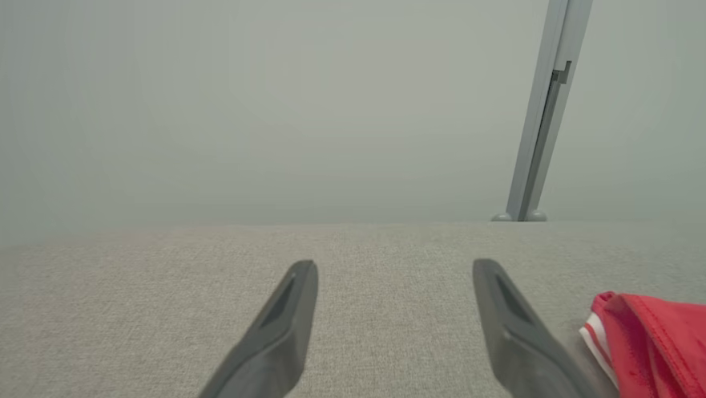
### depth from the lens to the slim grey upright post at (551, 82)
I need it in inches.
25.0

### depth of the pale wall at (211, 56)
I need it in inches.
24.5

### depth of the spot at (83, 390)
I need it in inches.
8.5

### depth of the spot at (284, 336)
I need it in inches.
3.1

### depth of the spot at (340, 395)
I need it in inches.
8.0

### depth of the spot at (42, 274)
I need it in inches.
13.3

